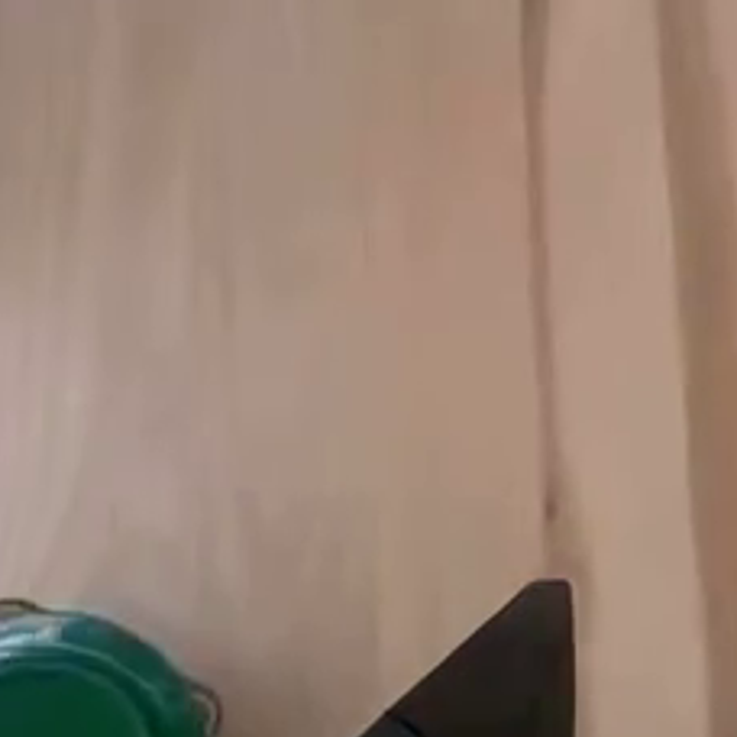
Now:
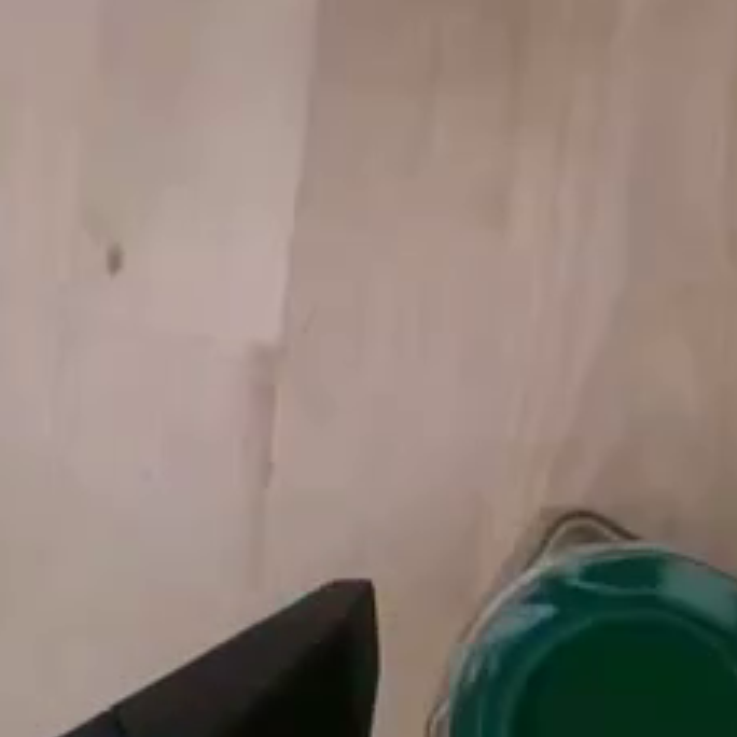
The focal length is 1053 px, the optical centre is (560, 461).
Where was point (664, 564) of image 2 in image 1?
[74, 625]
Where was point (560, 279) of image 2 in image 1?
[32, 416]
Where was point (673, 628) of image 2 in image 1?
[69, 675]
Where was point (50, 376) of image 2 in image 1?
out of view
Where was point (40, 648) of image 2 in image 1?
out of view
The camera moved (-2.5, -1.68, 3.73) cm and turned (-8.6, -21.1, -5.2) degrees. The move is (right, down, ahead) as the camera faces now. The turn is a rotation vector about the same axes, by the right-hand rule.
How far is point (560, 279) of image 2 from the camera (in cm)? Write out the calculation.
Same point in image 1: (32, 416)
Lens distortion: small
With the camera's turn undone = (32, 416) rotated by (8.6, 21.1, 5.2) degrees = (465, 240)
Shift in x = 465 − 560 = -95 px
Pixels from centre = 465 − 560 = -95 px
Depth = (focal length × move right − pixels from centre × move ahead) / shift = (1053 × (-2.5) − (-95) × 3.73) / (-95) = (-2632.5 − (-354.35)) / (-95) = -2278.15 / (-95) = 24.0 cm
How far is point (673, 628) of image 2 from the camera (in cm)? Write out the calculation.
Same point in image 1: (69, 675)
Lens distortion: small
With the camera's turn undone = (69, 675) rotated by (8.6, 21.1, 5.2) degrees = (484, 477)
Shift in x = 484 − 673 = -189 px
Pixels from centre = 484 − 560 = -76 px
Depth = (focal length × move right − pixels from centre × move ahead) / shift = (1053 × (-2.5) − (-76) × 3.73) / (-189) = (-2632.5 − (-283.48)) / (-189) = -2349.02 / (-189) = 12.4 cm
